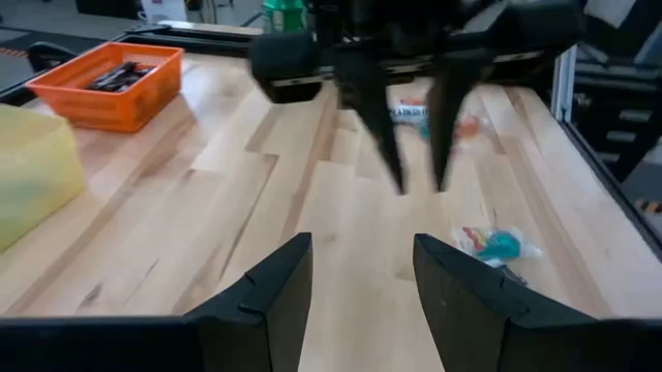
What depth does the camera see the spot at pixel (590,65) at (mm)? 607 mm
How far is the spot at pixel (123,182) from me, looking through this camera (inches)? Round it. 13 in
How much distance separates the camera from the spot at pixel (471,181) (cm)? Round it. 36 cm
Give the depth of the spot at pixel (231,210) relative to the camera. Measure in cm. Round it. 31 cm
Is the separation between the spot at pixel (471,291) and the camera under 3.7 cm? no
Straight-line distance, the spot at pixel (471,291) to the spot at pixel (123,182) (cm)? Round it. 36 cm
